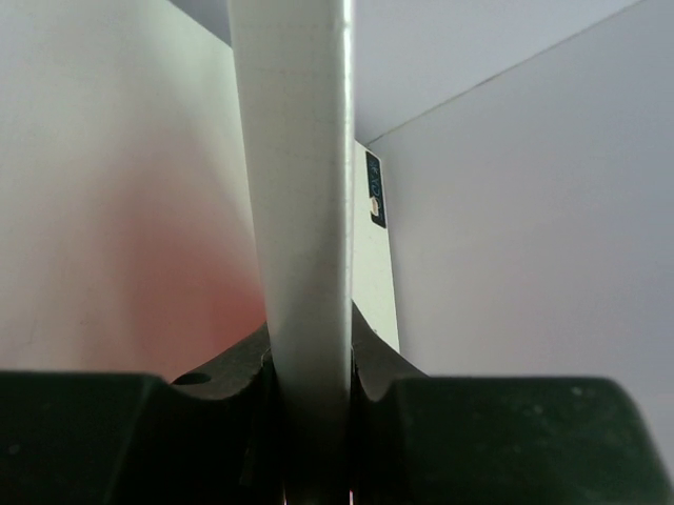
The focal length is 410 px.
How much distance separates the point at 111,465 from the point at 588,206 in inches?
18.58

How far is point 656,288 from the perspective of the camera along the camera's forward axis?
1.188ft

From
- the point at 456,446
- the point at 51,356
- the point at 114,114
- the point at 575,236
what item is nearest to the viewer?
the point at 456,446

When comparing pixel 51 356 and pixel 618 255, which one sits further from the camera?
pixel 618 255

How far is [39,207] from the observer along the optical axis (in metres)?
0.233

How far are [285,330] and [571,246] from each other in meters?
0.422

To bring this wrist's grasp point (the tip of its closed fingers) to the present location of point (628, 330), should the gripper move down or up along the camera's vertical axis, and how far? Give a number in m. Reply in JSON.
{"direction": "down", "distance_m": 0.049}

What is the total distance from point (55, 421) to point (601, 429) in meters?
0.042

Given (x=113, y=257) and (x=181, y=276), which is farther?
(x=181, y=276)

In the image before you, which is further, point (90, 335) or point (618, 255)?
point (618, 255)

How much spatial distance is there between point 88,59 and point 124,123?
0.155 feet

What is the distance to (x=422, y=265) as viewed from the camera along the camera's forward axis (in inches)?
20.43

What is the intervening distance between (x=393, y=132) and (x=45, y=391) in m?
0.600

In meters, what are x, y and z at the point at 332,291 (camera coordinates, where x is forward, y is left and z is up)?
(0.065, 0.001, -0.005)

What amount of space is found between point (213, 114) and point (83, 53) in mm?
105

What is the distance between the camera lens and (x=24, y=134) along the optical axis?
9.35 inches

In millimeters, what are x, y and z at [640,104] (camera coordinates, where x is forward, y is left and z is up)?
(399, -297, 151)

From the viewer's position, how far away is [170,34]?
0.346 m

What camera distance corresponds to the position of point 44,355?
216 millimetres

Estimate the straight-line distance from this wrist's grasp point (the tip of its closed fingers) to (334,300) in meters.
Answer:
0.085

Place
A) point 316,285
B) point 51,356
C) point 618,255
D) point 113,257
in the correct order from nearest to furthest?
point 316,285 → point 51,356 → point 113,257 → point 618,255

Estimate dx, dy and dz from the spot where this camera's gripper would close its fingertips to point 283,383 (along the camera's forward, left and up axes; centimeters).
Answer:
(-7.0, 0.4, -0.7)

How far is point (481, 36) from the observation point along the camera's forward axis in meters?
0.448

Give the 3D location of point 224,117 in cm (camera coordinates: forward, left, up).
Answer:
(37.1, 10.1, 12.8)

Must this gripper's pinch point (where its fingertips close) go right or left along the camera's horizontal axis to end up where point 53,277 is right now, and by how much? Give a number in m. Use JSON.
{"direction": "left", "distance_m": 0.153}

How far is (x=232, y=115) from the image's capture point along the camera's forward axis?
37.9 cm

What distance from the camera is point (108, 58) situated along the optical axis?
294mm
